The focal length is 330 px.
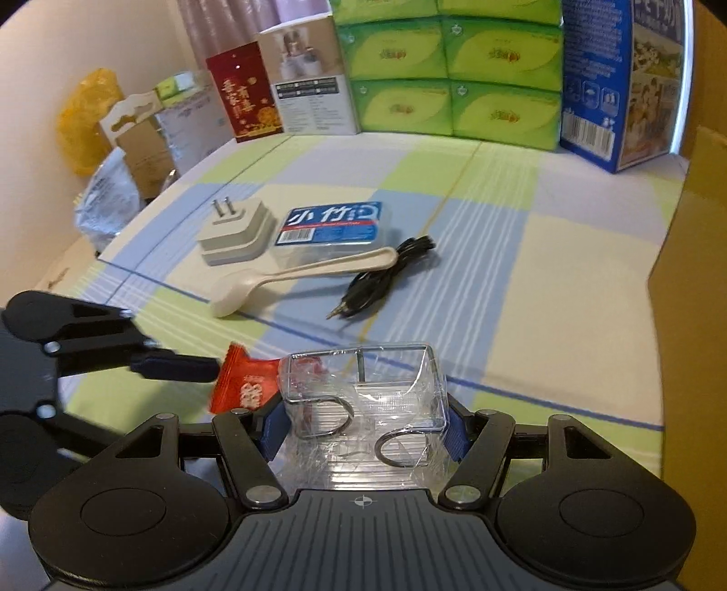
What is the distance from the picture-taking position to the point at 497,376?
6.85 inches

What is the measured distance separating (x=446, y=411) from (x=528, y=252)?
0.17 meters

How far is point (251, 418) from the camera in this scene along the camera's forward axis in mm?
102

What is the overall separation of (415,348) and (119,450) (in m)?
0.11

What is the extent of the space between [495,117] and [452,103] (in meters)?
0.05

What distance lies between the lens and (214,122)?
3.420 ft

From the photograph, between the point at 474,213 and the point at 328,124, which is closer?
the point at 474,213

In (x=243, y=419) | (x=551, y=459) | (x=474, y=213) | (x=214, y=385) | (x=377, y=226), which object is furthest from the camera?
(x=474, y=213)

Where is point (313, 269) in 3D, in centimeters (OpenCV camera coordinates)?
(-3.2, -3.0, 22.5)

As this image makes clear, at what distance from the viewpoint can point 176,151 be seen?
899 millimetres

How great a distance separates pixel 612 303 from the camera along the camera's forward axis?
185 millimetres

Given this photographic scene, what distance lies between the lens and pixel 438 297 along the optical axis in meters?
0.22

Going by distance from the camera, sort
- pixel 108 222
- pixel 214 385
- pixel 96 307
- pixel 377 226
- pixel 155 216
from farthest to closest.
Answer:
pixel 108 222, pixel 155 216, pixel 377 226, pixel 214 385, pixel 96 307

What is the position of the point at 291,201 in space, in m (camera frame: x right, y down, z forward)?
(-0.073, -0.117, 0.334)

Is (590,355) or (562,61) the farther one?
(562,61)

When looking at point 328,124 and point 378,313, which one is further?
point 328,124

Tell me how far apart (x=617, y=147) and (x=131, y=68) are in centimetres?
195.9

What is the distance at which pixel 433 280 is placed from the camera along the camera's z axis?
0.23 metres

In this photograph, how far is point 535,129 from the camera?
312 mm

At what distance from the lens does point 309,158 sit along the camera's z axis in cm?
40.0

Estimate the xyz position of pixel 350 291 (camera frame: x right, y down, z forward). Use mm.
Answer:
(-7, -15, 216)

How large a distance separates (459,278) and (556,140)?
0.25 metres

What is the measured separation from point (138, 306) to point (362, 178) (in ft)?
0.85
